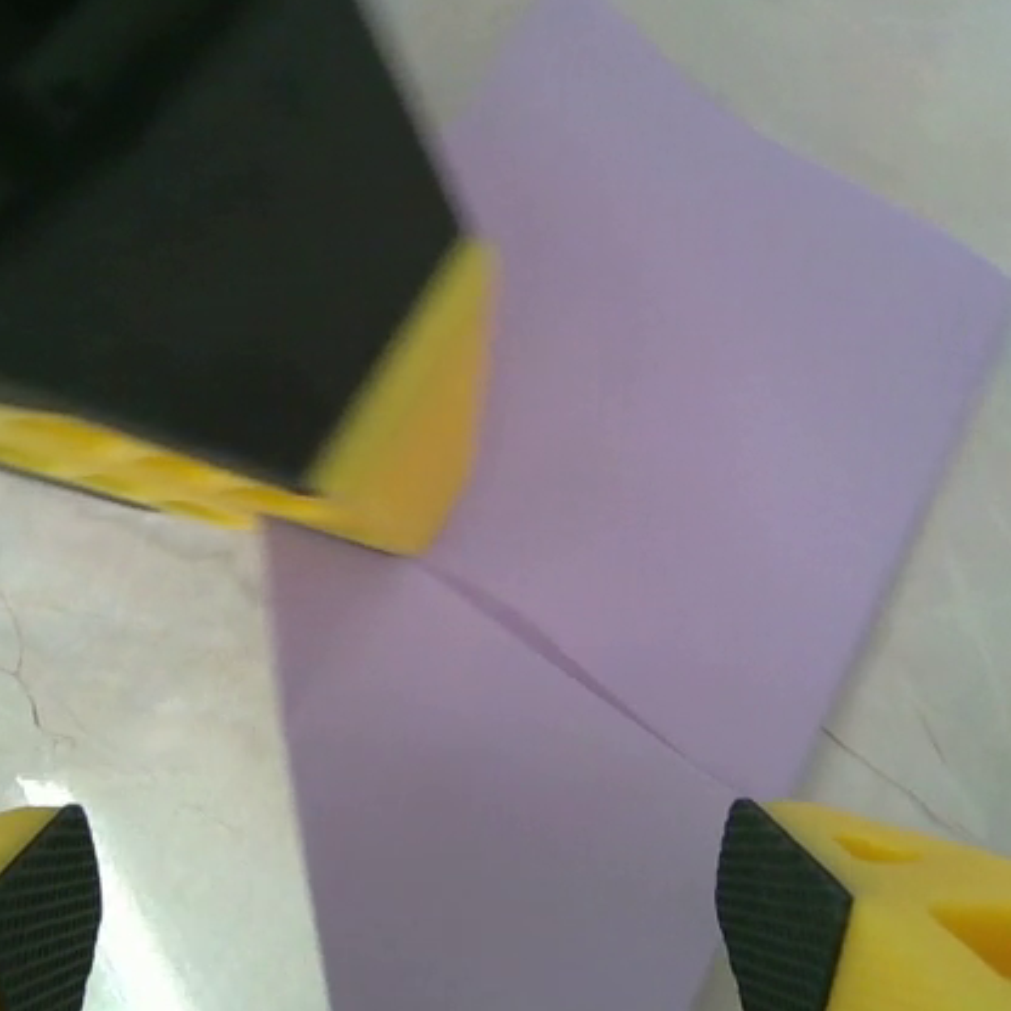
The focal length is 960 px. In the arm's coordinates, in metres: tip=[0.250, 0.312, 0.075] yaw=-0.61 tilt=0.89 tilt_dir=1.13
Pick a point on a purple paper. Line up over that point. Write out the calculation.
Purple paper: at (747, 356)
Going straight down, the gripper lands at: (489, 877)
Error right in the image ≈ 0.051 m
Error up in the image ≈ 0.087 m
Image right, in the arm's axes = (cos(yaw), sin(yaw)) = (cos(-0.61), sin(-0.61)) = (0.820, -0.573)
Image up, in the arm's axes = (-sin(yaw), cos(yaw)) = (0.573, 0.820)
Move = error right * image right + error up * image up = 0.051 * (0.820, -0.573) + 0.087 * (0.573, 0.820) = (0.092, 0.042) m
Goal = tip + move = (0.250, 0.312) + (0.092, 0.042) = (0.342, 0.354) m
Distance to move = sqrt(0.092^2 + 0.042^2) = 0.101 m
Lined up to begin with (within 0.02 m)? 0.101 >= 0.02, so no
